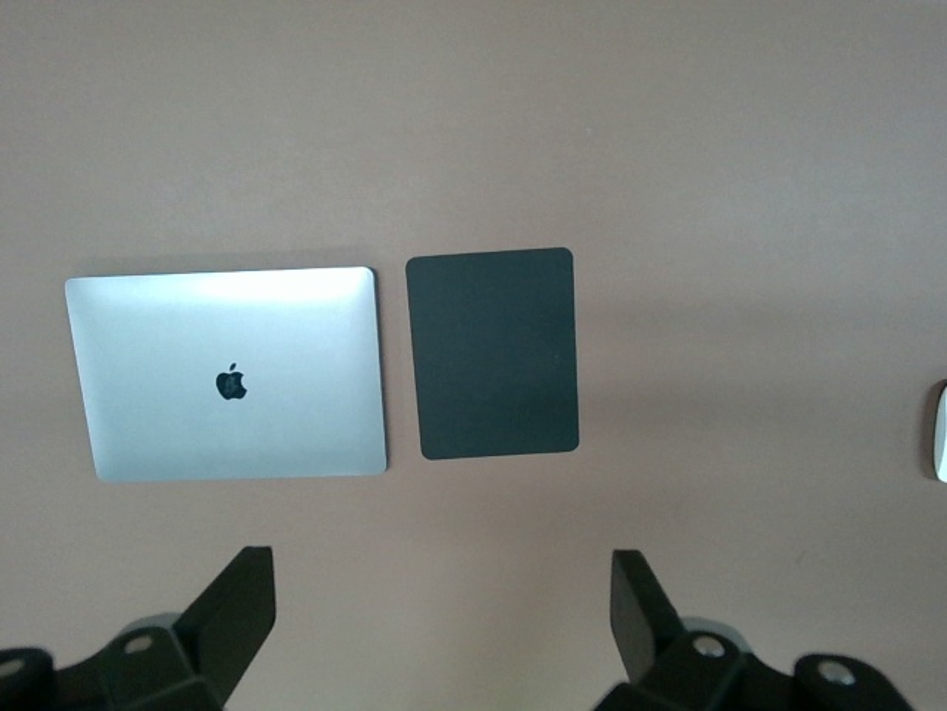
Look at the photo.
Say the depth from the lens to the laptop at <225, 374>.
Maybe 22.5 inches.
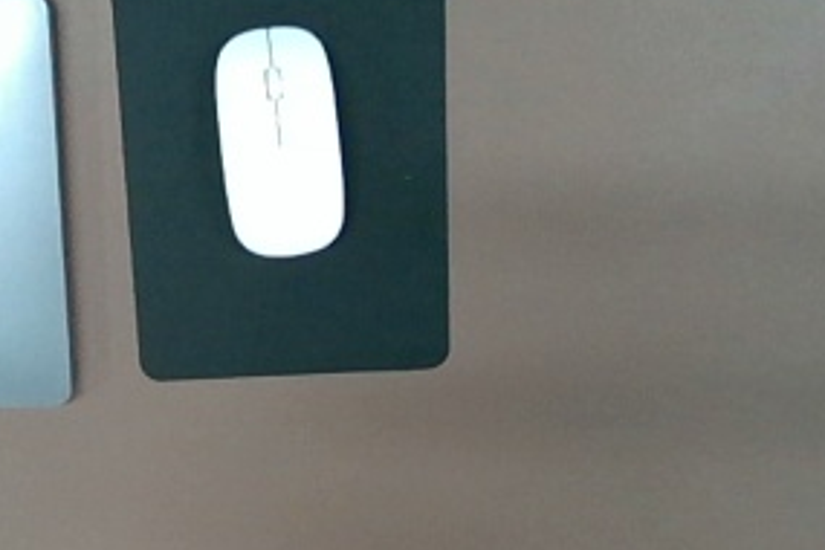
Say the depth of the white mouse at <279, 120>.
Maybe 21.3 inches.
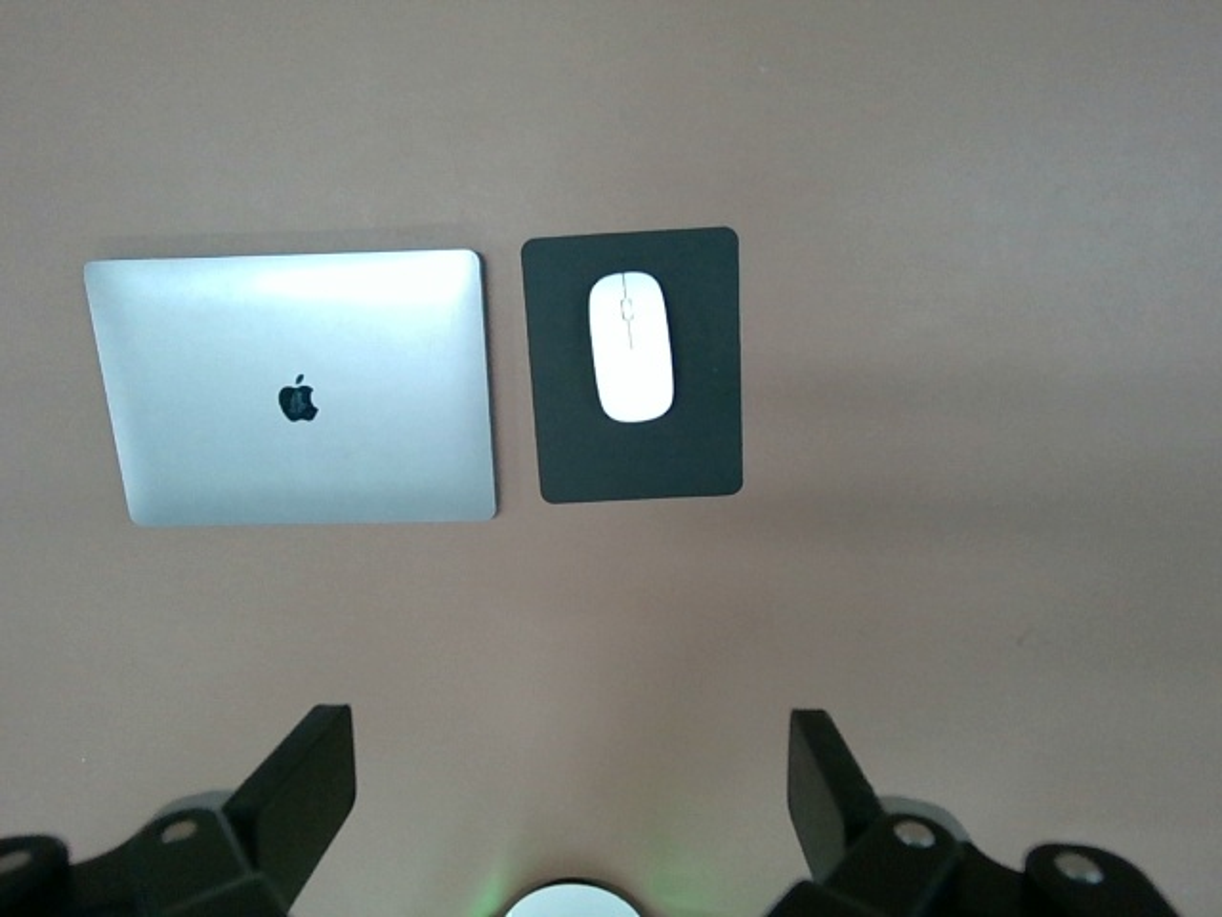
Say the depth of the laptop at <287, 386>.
Maybe 22.6 inches.
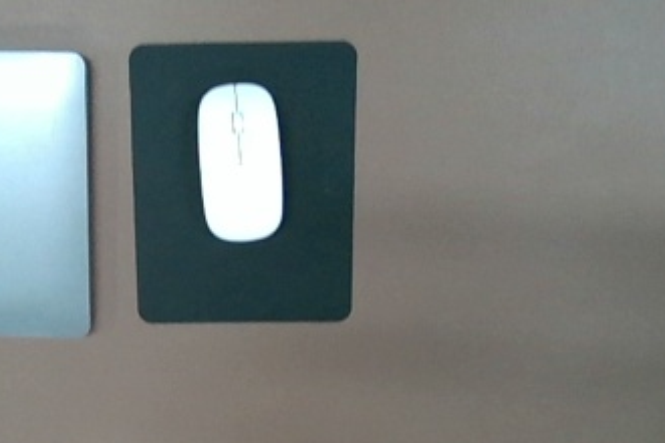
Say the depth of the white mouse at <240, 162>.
Maybe 21.7 inches.
